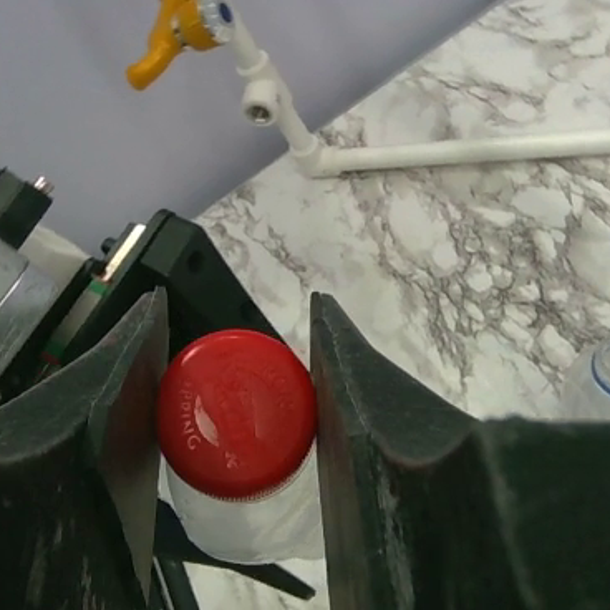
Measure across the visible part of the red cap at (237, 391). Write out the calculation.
Real size ≈ 3.0 cm
Endpoints: (237, 330), (237, 498)
Size in the image = 498 - 330 = 168 px
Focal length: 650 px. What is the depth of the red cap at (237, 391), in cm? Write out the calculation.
Depth = focal length × real size / size in the image = 650 × 3.0 / 168 = 11.6 cm
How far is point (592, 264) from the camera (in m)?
0.564
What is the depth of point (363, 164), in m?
0.716
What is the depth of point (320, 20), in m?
0.757
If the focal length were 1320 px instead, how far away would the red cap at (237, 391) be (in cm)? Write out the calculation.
Depth = focal length × real size / size in the image = 1320 × 3.0 / 168 = 23.6 cm
